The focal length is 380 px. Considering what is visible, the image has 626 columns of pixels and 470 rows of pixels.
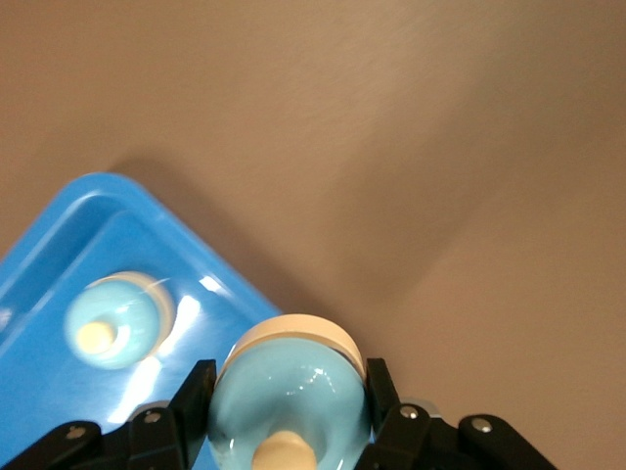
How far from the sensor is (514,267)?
262 millimetres

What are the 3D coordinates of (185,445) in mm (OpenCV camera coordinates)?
(-39, 63, 114)

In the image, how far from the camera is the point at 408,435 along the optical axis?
0.332ft

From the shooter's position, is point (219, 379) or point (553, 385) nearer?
point (219, 379)

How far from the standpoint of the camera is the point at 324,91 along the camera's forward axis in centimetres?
25.1

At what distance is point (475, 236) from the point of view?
0.855 ft

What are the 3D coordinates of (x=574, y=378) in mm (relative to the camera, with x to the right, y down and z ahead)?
(188, 103, 271)

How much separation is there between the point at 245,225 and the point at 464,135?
16.0 cm

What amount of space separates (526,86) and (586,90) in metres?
0.039

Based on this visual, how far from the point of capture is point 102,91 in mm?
255

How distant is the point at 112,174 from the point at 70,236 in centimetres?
5.2

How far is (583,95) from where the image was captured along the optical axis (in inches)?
9.67

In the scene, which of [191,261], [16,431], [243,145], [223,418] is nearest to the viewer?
[223,418]

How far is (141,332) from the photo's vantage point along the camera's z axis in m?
0.237

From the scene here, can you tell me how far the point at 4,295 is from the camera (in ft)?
0.766

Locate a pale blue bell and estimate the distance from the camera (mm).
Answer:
(290,391), 113 mm

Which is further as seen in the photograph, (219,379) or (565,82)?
(565,82)

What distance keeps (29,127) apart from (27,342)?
0.498 ft
